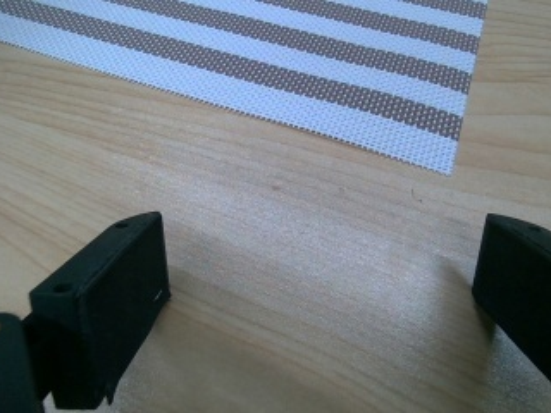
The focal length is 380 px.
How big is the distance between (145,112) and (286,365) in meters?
0.10

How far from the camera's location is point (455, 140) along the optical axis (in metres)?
0.12

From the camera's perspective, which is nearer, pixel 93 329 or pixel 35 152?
pixel 93 329

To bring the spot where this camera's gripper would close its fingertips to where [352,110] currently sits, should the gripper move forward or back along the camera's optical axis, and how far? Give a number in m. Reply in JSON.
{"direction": "forward", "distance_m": 0.020}

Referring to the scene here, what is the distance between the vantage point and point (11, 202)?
12.2cm

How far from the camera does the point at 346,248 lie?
0.11m

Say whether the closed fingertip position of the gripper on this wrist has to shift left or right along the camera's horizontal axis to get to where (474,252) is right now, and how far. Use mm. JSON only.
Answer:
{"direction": "right", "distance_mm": 46}

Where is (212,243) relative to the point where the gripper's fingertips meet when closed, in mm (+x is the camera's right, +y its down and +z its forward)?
(-31, 5, 0)

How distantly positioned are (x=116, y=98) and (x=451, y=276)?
0.425 ft

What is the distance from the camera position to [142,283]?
0.258ft

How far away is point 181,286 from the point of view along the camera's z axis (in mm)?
106

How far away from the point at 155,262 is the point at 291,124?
7.0 centimetres

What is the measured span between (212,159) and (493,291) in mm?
89

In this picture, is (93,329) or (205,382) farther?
(205,382)

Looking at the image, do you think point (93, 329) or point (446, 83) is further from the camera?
point (446, 83)

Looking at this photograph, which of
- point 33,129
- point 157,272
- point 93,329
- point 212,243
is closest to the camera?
point 93,329

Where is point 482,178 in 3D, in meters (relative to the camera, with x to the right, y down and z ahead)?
(0.067, -0.009, 0.118)

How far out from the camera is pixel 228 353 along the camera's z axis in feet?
0.32

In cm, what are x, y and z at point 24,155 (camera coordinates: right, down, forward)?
(-8.6, -1.7, 13.0)

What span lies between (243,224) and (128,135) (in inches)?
2.15

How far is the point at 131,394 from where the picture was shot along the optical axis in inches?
3.70

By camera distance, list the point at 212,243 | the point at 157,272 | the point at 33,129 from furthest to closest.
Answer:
1. the point at 33,129
2. the point at 212,243
3. the point at 157,272

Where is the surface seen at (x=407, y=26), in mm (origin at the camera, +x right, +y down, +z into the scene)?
(55, -74, 152)

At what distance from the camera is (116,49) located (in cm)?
15.2

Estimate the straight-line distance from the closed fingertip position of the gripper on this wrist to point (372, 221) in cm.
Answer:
1.7

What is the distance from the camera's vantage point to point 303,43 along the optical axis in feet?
0.49

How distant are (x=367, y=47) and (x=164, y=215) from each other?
10.2 cm
